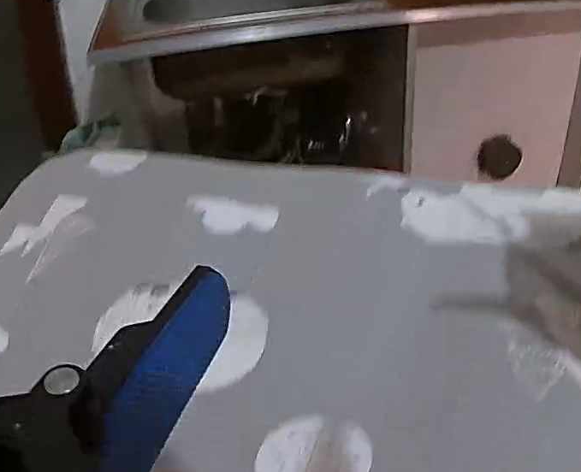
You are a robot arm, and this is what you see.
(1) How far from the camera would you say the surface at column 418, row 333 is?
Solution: approx. 13.1 inches
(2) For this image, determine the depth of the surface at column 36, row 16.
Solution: approx. 49.9 inches
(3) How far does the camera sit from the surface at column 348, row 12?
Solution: approx. 35.8 inches
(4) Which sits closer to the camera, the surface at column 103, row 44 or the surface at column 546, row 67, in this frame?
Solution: the surface at column 103, row 44
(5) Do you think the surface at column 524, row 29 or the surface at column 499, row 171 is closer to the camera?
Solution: the surface at column 524, row 29
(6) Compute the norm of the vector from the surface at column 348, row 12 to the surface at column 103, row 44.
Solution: approx. 18.0 inches
